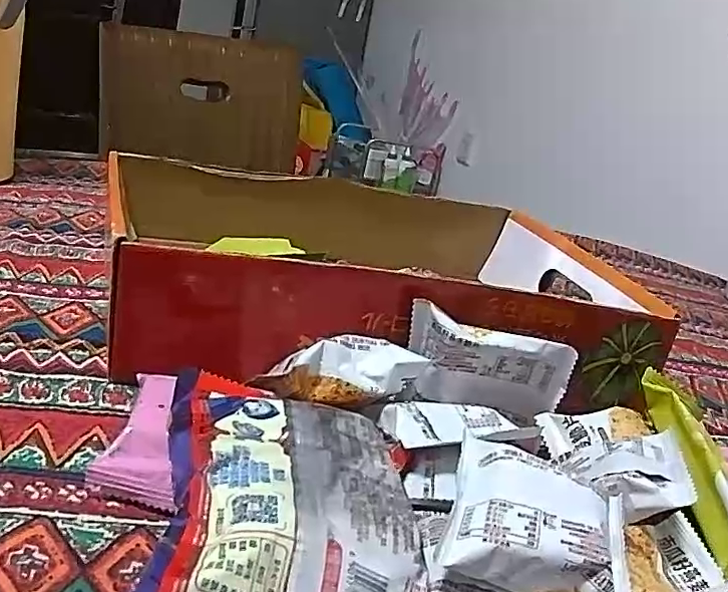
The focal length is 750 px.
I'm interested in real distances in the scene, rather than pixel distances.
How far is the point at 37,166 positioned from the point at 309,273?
20.98 inches

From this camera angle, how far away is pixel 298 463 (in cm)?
23.5

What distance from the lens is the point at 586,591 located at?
0.231 metres

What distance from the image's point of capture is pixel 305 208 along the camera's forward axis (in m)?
0.567

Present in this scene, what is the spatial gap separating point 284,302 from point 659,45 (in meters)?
1.334

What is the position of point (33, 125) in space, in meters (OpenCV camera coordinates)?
(-2.111, -1.194, 4.542)

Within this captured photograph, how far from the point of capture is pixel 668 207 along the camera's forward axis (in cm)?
133.8

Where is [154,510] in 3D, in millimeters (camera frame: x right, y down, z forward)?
(-74, 76, 253)

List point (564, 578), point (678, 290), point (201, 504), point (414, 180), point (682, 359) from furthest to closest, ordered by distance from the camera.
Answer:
1. point (414, 180)
2. point (678, 290)
3. point (682, 359)
4. point (564, 578)
5. point (201, 504)

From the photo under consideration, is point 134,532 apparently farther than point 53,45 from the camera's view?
No

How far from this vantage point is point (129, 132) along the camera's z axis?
1253mm

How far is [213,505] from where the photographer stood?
0.210m

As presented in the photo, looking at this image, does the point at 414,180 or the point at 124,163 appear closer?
the point at 124,163

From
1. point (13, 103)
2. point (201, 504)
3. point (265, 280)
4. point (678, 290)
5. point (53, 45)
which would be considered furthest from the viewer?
point (53, 45)

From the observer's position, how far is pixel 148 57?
1263 mm

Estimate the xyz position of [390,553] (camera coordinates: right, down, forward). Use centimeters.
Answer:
(0.9, 7.7, 21.7)

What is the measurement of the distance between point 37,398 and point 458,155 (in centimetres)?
205.4

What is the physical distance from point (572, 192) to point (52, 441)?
1.541m

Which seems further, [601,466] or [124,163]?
[124,163]

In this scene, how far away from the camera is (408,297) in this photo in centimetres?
36.1

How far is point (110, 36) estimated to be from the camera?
3.998 ft

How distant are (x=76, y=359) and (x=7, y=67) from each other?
0.423 m

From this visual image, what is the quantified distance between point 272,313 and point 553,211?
1.494 meters
